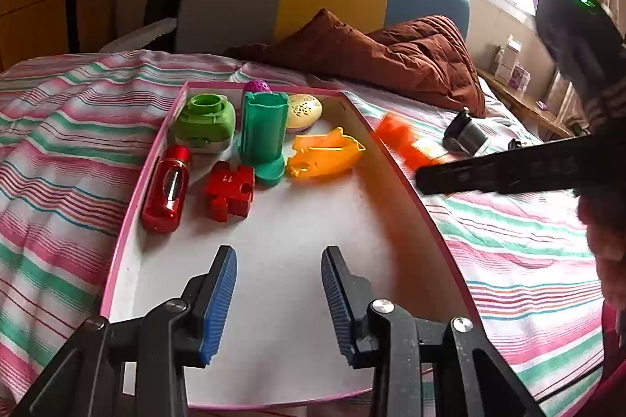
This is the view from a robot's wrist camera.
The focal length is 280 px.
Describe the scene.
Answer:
A shallow white tray with a pink rim sits on a striped bedspread, with several small colourful objects gathered at its far end. A gripper's two open jaws reach over the near end, and another dark device is held up at the right. A brown quilted item lies behind the tray.
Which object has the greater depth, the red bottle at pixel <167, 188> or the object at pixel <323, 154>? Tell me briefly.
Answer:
The object at pixel <323, 154>.
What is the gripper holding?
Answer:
The gripper's jaws are open and holding nothing.
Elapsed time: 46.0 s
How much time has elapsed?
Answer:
46.0 s have elapsed.
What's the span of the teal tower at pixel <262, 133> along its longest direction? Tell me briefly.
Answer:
I'd guess 75 millimeters.
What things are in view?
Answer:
Tray, red bottle, red puzzle-like piece, green objects, orange toy, yellowish oval object, purple object, striped bedspread, brown quilted item, gripper
